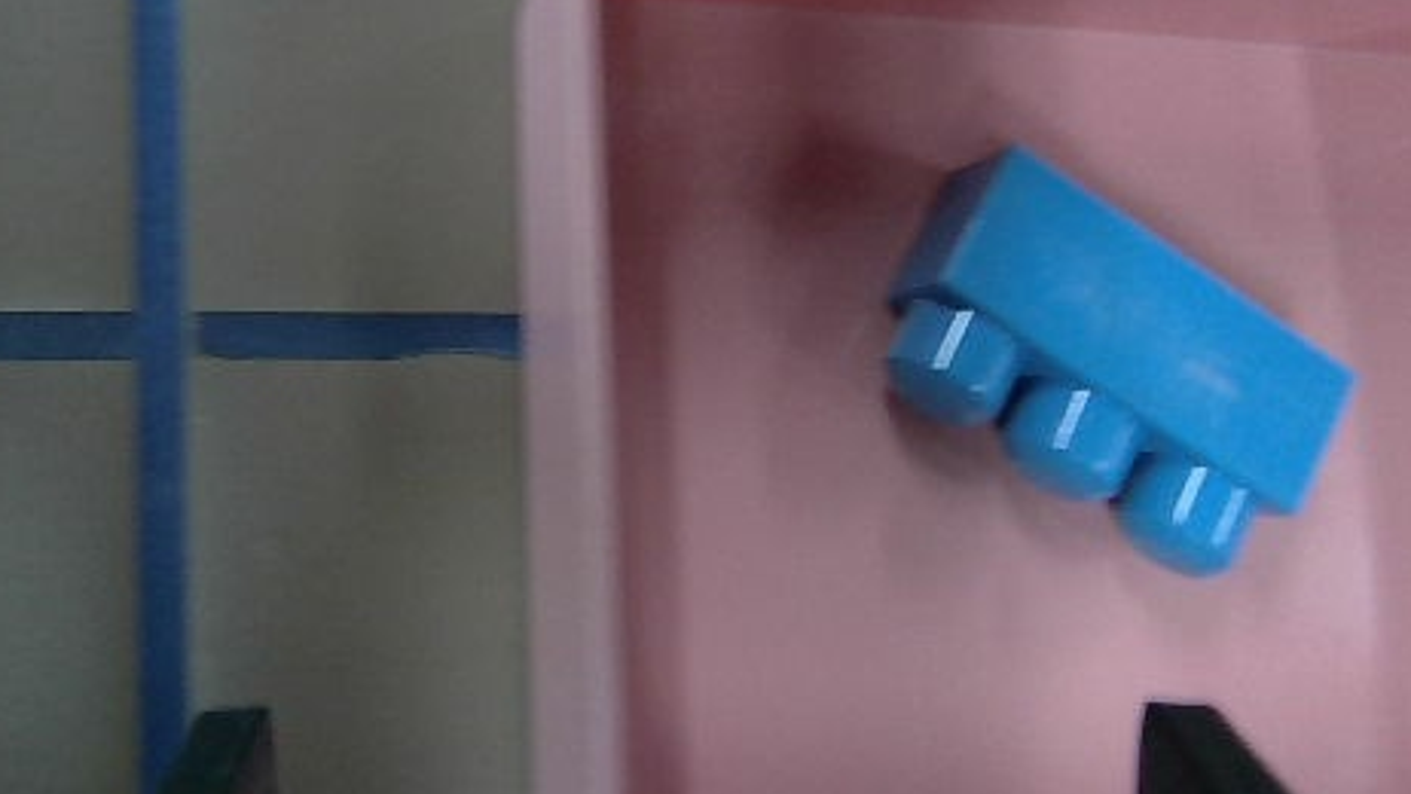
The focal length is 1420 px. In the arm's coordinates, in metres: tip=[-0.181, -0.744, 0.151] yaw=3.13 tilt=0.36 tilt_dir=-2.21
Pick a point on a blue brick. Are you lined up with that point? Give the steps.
Blue brick: at (1155, 383)
Spot straight below the gripper: (629, 669)
Offset right in the image ≈ 0.139 m
Offset up in the image ≈ 0.044 m
Image right, in the arm's axes = (cos(yaw), sin(yaw)) = (cos(3.13), sin(3.13)) = (-1.000, 0.012)
Image up, in the arm's axes = (-sin(yaw), cos(yaw)) = (-0.012, -1.000)
Move = offset right * image right + offset up * image up = 0.139 * (-1.000, 0.012) + 0.044 * (-0.012, -1.000) = (-0.140, -0.042) m
Goal = tip + move = (-0.181, -0.744) + (-0.140, -0.042) = (-0.321, -0.786) m
Distance to move = sqrt((-0.140)^2 + (-0.042)^2) = 0.146 m
Lined up (within 0.02 m)? 0.146 >= 0.02, so no
